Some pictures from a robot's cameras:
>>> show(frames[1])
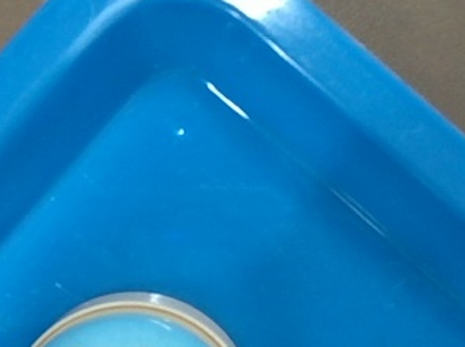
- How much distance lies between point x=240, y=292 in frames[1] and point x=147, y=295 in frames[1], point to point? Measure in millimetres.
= 26
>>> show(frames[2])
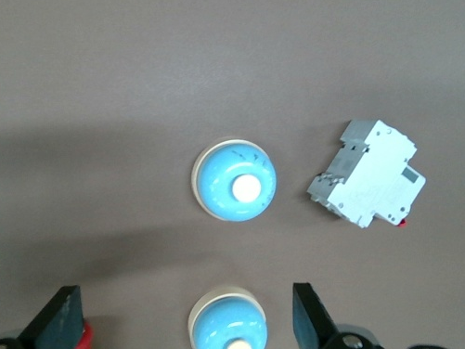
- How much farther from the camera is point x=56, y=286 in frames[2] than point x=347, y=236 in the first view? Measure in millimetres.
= 98
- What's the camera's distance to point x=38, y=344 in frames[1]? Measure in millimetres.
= 147
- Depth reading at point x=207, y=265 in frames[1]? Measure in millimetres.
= 168
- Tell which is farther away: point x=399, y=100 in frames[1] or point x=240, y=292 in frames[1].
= point x=240, y=292 in frames[1]
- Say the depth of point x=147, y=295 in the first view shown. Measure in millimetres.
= 159
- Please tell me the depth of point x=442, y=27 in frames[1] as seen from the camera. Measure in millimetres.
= 176
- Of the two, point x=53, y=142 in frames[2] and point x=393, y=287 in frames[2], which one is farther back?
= point x=393, y=287 in frames[2]
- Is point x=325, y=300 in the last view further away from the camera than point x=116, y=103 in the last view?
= Yep.
